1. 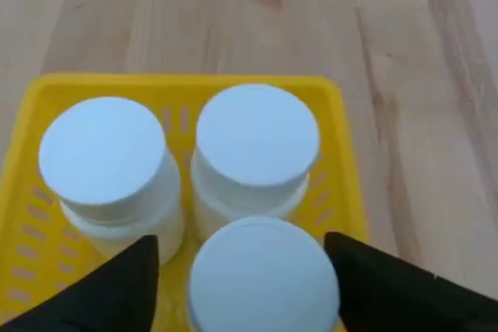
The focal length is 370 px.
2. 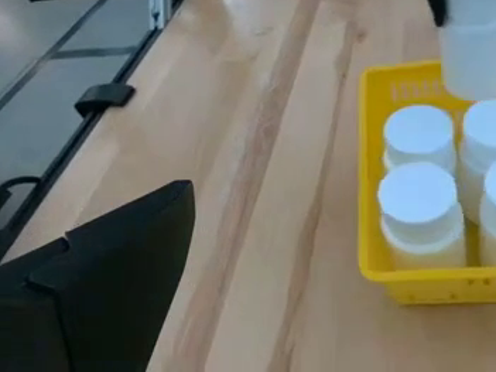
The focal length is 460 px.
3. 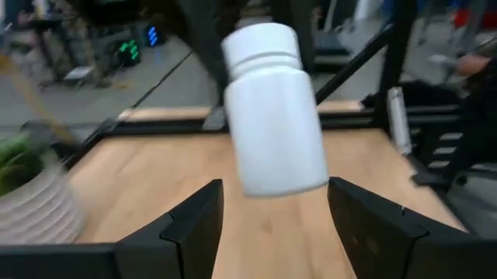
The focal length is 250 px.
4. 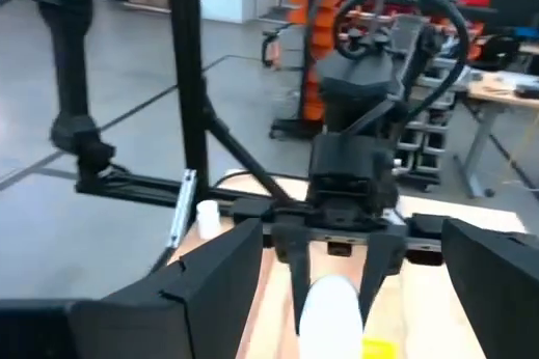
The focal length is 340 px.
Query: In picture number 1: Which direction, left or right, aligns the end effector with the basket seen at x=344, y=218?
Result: right
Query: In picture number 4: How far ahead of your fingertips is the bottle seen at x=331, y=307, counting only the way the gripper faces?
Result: ~6.4 cm
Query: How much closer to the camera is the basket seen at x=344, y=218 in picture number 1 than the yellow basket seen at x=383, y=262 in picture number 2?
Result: 10.7 cm
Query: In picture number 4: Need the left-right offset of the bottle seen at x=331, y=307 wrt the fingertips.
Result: left by 0.3 cm
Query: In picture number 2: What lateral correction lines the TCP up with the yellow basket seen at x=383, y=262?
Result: right by 2.6 cm
